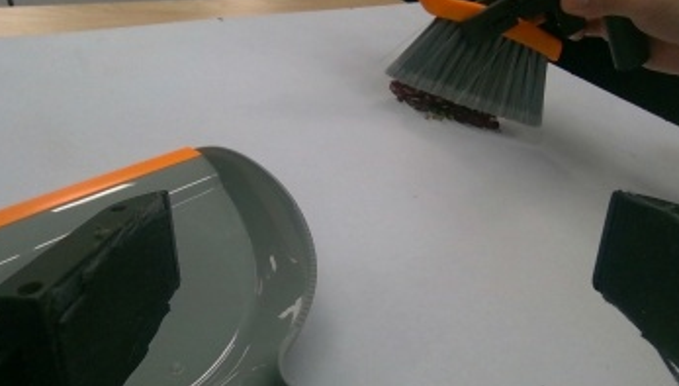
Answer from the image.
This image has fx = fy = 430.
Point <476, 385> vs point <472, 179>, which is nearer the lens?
Point <476, 385>.
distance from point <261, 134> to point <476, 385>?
202 mm.
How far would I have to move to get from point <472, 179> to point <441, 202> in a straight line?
47 mm.
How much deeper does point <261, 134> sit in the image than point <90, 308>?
234 mm.
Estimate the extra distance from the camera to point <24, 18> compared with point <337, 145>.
47 mm.
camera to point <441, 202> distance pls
288 mm.
